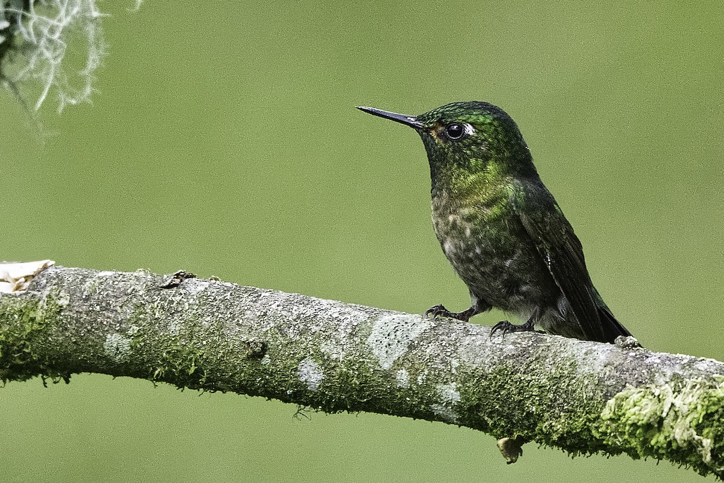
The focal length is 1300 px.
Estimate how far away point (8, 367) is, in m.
0.202
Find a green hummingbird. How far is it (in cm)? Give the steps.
Position in the image: (505, 225)
Opposite edges: (434, 110), (577, 338)
Size in the image = √((577 − 434)² + (338 − 110)²) = 269 px
True size ≈ 4.9 cm
Depth = focal length × true size / size in the image = 1300 × 4.9 / 269 = 23.7 cm
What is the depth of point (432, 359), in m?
0.185
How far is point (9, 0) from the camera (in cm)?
22.0
